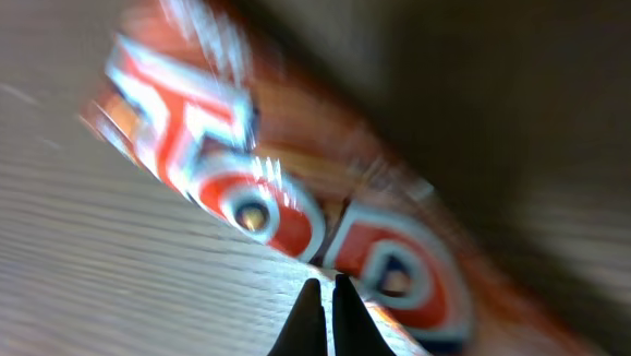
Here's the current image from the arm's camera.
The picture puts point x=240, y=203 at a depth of 9.4 centimetres.
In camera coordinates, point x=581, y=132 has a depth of 7.6 centimetres.
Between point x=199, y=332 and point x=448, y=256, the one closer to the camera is point x=448, y=256.
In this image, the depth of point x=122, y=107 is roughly 10.2 centimetres.
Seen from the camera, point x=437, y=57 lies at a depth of 7.8 centimetres.
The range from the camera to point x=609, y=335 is 8.9 centimetres.
